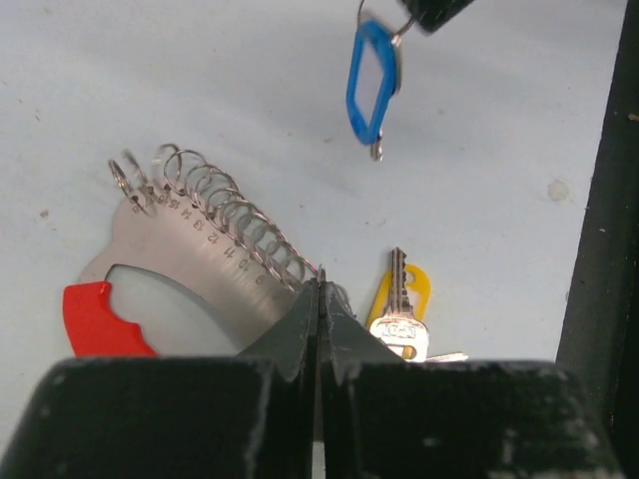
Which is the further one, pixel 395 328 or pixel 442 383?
pixel 395 328

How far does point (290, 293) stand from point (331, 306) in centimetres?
6.8

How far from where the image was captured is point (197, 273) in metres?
0.180

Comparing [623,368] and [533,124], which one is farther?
[533,124]

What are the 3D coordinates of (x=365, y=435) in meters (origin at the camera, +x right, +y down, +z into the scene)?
(0.004, 0.016, 0.032)

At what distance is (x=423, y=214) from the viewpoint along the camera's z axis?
7.61 inches

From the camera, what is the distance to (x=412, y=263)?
0.185 m

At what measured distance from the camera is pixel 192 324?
17.3 cm

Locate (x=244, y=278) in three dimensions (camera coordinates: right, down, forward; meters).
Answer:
(-0.036, 0.017, 0.180)

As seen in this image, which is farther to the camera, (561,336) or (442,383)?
(561,336)

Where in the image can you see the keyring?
[205,263]

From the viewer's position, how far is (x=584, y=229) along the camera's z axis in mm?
204

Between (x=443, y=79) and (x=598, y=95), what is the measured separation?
8.9cm

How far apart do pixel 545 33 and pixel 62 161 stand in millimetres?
284

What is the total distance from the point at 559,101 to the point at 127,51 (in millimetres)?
248

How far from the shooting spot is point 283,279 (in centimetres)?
18.0

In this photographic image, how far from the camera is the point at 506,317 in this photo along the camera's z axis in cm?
17.8

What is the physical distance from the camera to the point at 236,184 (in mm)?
196
